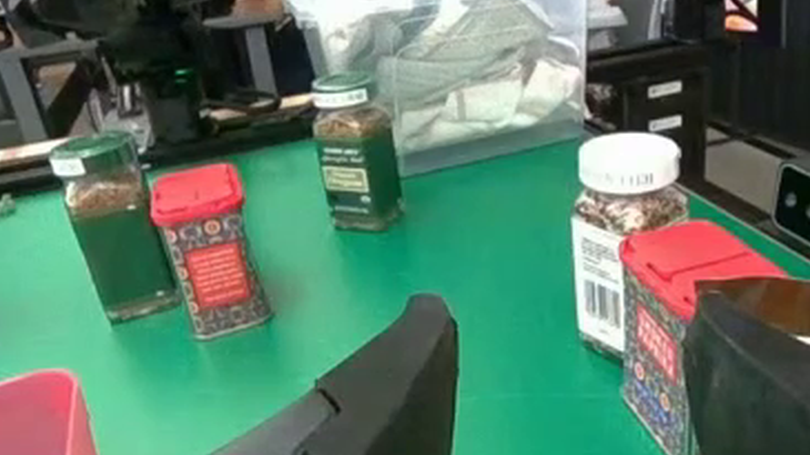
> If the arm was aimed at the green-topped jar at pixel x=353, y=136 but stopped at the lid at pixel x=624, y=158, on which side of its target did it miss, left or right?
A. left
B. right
B
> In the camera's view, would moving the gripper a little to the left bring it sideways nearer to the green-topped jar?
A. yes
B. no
A
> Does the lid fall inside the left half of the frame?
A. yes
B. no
B
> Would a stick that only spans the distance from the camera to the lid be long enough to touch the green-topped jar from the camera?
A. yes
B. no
B
